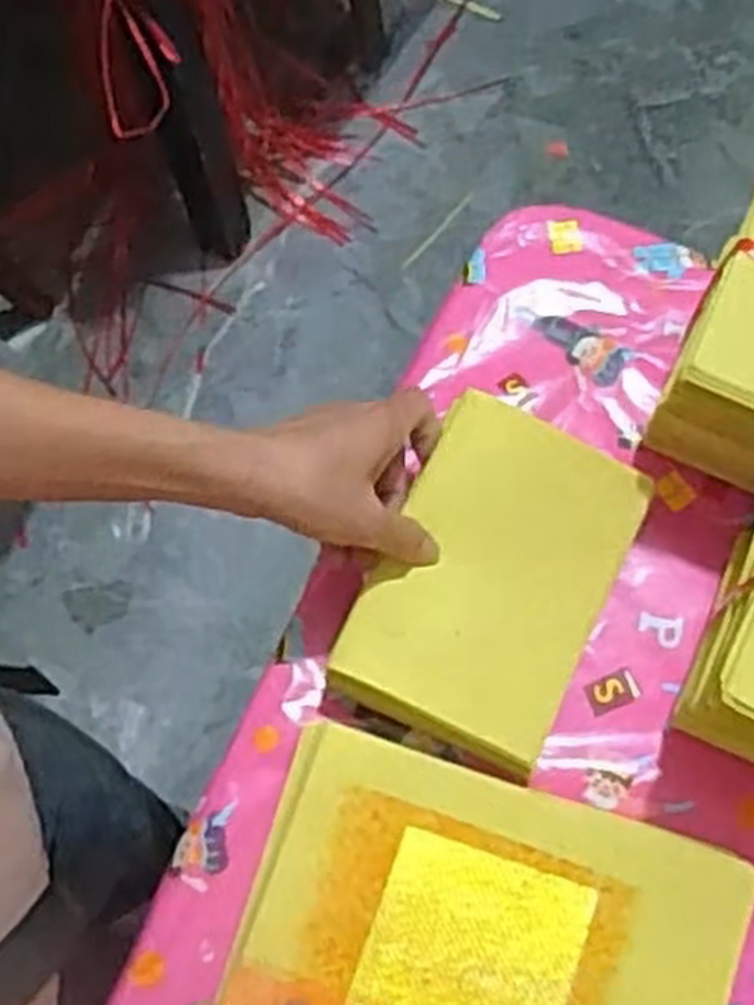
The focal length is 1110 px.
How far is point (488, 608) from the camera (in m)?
0.557
